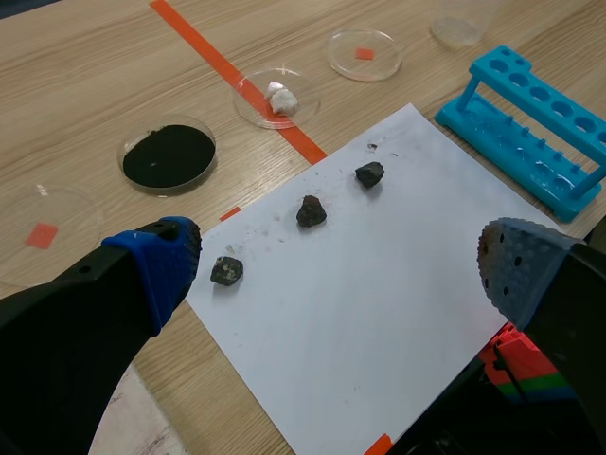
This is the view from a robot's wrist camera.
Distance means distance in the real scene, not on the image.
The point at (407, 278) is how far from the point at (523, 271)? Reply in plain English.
Roughly 216 millimeters in a straight line.
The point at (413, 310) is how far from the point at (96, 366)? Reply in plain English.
Roughly 253 millimeters in a straight line.
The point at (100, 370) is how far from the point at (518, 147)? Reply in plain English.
Roughly 401 millimeters in a straight line.
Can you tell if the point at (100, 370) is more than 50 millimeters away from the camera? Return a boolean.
True
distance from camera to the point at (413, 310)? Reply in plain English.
It's 292 millimeters away.
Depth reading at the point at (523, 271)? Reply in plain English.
It's 93 millimeters away.
